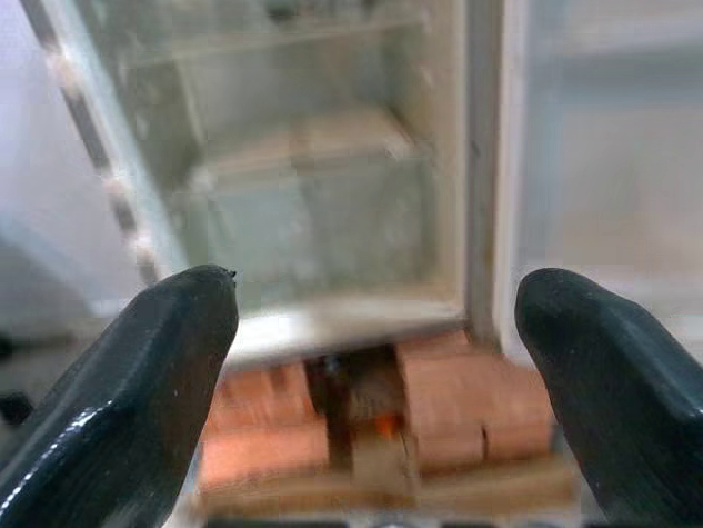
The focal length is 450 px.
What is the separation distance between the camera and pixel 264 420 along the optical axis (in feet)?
2.42

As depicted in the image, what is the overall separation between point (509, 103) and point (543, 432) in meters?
0.48

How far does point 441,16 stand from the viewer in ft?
1.70

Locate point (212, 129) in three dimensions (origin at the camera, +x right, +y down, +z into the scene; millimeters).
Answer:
(-251, -242, 813)

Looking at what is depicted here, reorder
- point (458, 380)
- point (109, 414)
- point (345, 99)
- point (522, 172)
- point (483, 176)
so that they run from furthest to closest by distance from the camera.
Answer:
1. point (345, 99)
2. point (458, 380)
3. point (483, 176)
4. point (522, 172)
5. point (109, 414)

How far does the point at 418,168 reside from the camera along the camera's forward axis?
0.63m

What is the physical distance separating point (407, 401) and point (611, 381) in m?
0.61

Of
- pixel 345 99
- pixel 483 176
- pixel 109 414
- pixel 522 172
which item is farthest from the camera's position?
pixel 345 99

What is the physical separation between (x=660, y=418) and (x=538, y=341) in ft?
0.11

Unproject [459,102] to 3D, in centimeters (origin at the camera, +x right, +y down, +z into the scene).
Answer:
(12.5, -18.6, 52.0)

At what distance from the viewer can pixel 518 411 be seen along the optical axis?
62.6cm

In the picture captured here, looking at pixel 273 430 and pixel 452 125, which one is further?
pixel 273 430

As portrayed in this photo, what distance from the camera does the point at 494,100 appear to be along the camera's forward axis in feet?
1.50

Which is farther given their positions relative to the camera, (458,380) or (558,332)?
(458,380)

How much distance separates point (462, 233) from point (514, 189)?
6.88 inches

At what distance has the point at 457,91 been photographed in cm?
52.1

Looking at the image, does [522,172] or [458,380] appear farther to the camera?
[458,380]

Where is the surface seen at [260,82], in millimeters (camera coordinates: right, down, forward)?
(-165, -326, 811)

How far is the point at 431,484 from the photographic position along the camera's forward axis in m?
0.67

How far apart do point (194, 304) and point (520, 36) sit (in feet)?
1.24

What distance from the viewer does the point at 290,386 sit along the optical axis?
71.3 centimetres

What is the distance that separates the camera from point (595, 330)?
74mm

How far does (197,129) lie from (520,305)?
807mm
